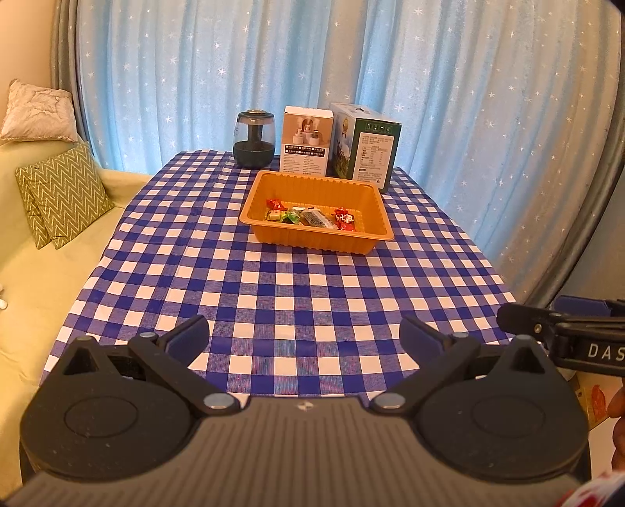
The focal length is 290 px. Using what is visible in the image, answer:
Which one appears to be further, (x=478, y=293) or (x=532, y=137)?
(x=532, y=137)

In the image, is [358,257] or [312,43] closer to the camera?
[358,257]

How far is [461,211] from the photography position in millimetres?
1064

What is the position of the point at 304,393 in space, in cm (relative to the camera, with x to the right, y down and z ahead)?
(0.0, 17.4, 31.5)

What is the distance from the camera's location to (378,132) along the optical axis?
0.672 metres

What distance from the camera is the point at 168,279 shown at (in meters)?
0.436

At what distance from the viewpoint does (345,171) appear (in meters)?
0.750

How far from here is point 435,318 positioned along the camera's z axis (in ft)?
1.411

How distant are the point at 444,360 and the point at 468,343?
1.5 cm

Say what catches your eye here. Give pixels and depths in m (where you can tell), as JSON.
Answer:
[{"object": "white box", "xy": [308, 145], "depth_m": 0.764}, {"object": "dark glass jar", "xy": [254, 139]}, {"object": "green box", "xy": [365, 146], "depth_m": 0.693}, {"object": "orange tray", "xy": [274, 233], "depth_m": 0.516}]

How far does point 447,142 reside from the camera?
0.944 metres

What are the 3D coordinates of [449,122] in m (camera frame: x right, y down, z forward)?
(0.530, -0.455, 0.902)

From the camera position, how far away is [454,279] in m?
0.516

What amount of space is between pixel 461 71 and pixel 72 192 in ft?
5.295

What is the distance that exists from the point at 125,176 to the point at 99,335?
1.087 m

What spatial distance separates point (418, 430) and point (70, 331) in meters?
0.463

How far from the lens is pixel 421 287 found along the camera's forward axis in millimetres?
490

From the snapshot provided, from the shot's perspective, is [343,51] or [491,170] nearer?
[343,51]
